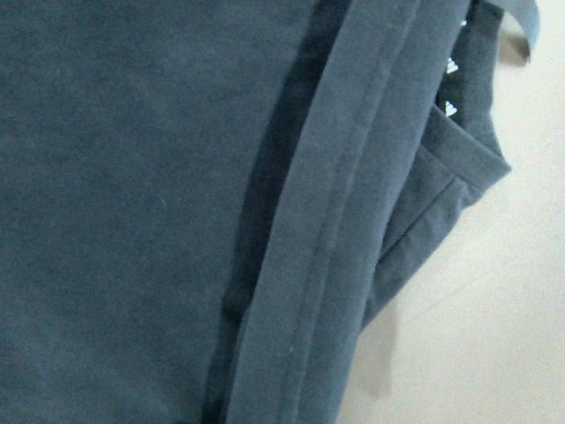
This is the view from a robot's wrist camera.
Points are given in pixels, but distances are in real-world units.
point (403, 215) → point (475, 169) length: 0.04 m
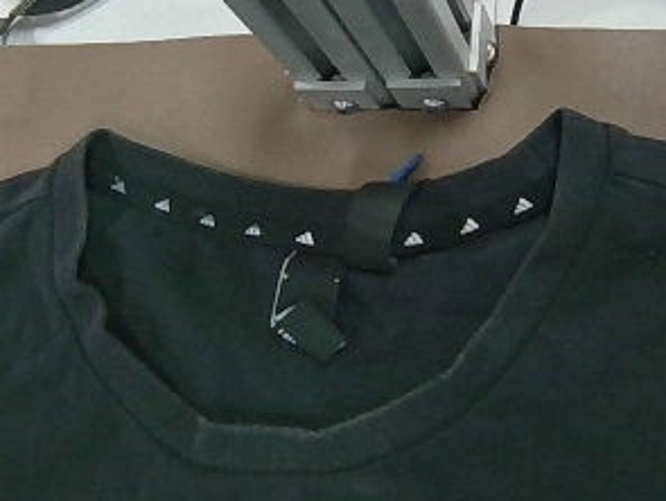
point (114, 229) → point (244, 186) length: 0.05 m
